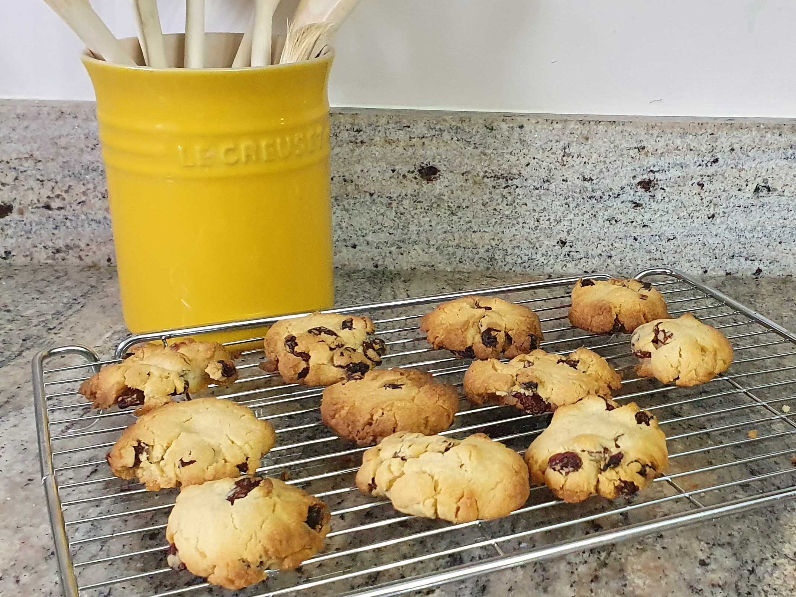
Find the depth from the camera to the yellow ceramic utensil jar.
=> 56.3 cm.
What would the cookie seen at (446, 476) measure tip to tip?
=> 7.1 cm.
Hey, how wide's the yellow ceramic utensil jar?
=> 11.5 cm.
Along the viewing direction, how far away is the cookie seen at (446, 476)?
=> 46.3 cm.
